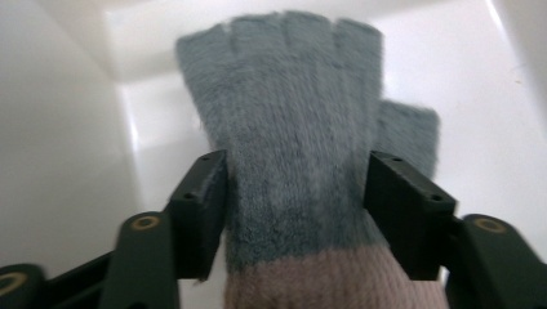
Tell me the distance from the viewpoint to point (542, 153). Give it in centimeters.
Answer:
14.0 cm
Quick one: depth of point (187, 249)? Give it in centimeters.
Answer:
7.2 cm
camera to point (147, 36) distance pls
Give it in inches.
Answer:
6.2 in
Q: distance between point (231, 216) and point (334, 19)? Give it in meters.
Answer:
0.122 m
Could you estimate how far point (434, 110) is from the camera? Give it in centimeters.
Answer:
14.5 cm
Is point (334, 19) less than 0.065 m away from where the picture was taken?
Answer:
no
